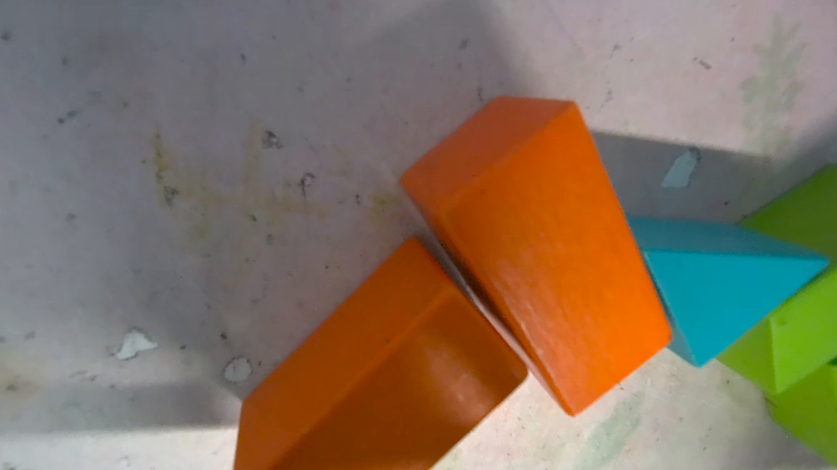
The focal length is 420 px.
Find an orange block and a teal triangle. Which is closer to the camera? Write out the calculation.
Orange block: at (510, 189), depth ≈ 7.2 cm
Teal triangle: at (728, 273), depth ≈ 9.4 cm
Depths: 7.2 < 9.4
Closer: orange block
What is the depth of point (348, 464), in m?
0.084
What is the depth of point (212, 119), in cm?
8.3
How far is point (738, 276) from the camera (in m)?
0.095
